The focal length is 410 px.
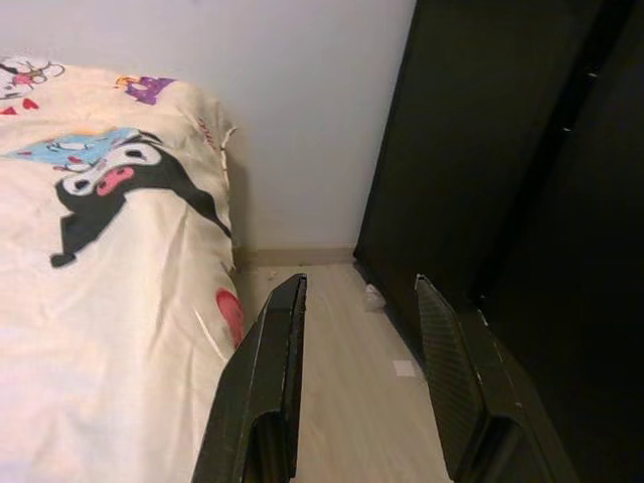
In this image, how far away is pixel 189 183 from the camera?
0.470m

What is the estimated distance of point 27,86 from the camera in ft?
2.232

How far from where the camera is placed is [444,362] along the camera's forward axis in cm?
8.5

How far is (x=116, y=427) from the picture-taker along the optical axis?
0.205 metres

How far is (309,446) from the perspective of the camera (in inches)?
30.27

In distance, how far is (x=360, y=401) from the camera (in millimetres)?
865

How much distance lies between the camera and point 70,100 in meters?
0.679

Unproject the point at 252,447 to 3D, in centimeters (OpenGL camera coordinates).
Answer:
(-1.1, -3.3, -6.4)

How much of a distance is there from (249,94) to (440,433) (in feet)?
2.990

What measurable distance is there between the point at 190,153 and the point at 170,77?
13.71 inches

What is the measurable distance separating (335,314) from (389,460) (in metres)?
0.395

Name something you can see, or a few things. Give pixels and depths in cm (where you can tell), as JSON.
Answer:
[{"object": "white wall", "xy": [303, 101]}, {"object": "pale floor strip", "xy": [333, 362], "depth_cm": 94.4}]

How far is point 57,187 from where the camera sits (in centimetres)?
40.3

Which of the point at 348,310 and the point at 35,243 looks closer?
the point at 35,243

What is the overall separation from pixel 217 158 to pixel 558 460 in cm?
68.7

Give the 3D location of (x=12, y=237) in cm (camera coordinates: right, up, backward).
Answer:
(-25.1, -0.2, -32.9)

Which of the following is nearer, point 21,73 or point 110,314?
point 110,314
